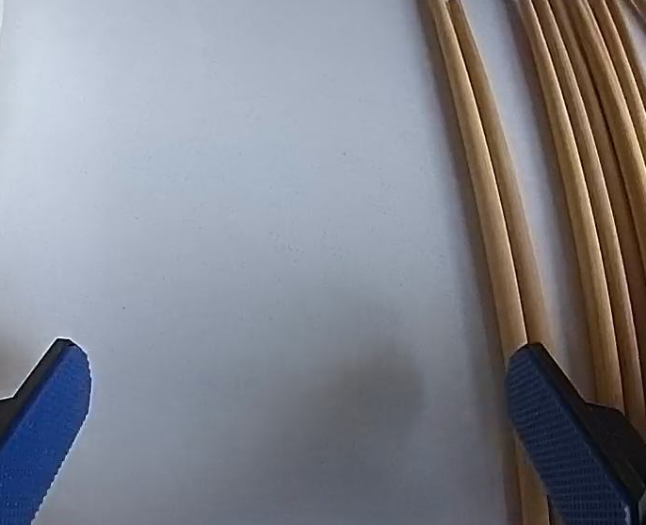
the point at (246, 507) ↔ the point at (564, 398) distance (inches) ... 3.2
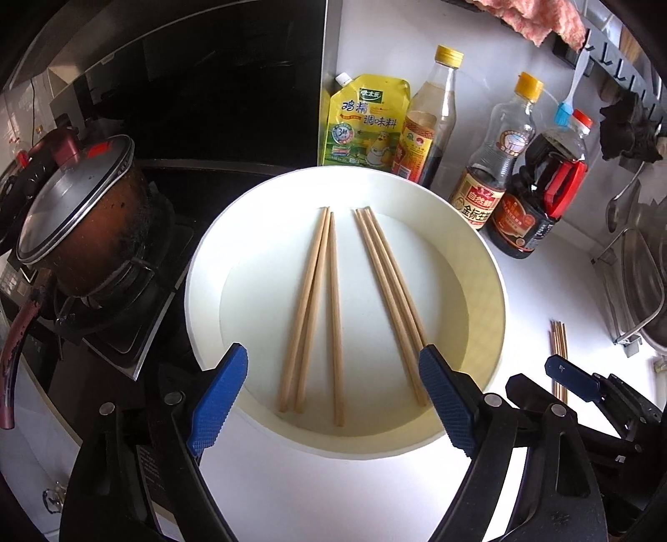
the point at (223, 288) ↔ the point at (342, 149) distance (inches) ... 11.4
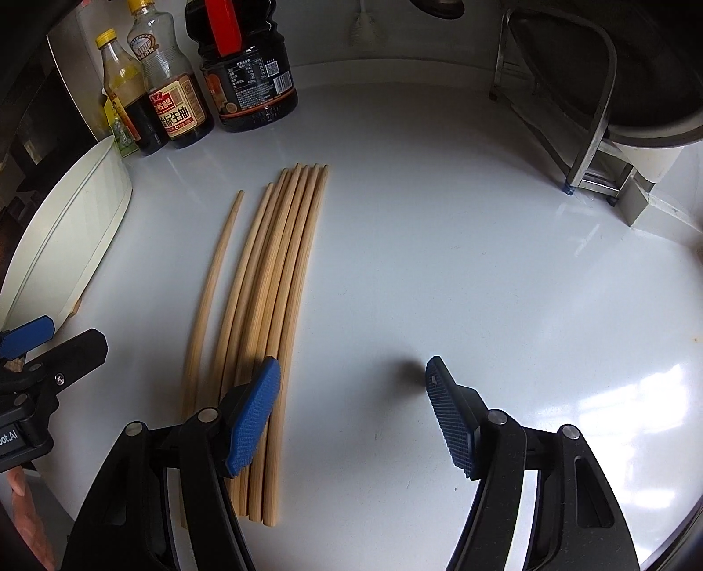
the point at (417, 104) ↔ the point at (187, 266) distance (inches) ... 11.6
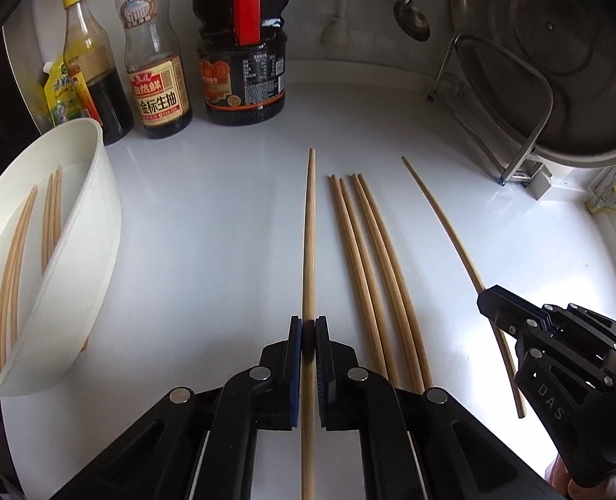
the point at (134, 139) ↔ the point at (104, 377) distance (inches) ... 11.3
